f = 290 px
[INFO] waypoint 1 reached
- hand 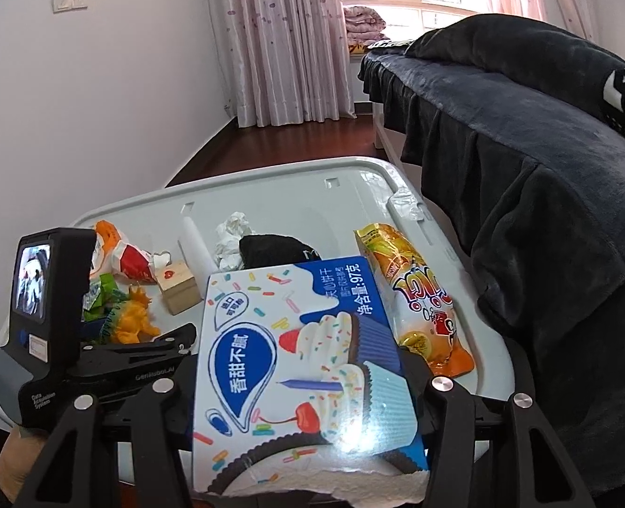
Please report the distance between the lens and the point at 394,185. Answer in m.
0.383
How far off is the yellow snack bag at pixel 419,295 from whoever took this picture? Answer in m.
0.193
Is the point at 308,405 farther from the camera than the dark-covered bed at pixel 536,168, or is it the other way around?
dark-covered bed at pixel 536,168
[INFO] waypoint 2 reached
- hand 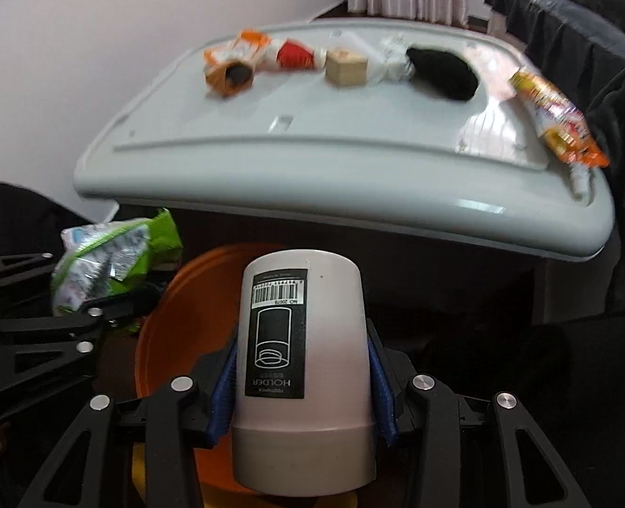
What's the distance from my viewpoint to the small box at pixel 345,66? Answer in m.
0.258
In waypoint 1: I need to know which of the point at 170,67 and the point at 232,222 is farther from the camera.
point at 170,67
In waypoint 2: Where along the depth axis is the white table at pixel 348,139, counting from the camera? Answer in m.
0.225
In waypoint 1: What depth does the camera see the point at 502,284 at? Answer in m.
0.197
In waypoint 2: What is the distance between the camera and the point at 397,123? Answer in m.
0.232
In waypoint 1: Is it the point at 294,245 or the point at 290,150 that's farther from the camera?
point at 290,150
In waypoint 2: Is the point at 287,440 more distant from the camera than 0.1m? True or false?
false
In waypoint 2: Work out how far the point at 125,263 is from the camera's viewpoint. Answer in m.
0.142
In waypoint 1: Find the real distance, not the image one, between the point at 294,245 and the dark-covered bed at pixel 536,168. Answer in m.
0.214
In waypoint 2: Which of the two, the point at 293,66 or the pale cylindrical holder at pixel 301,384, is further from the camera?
point at 293,66
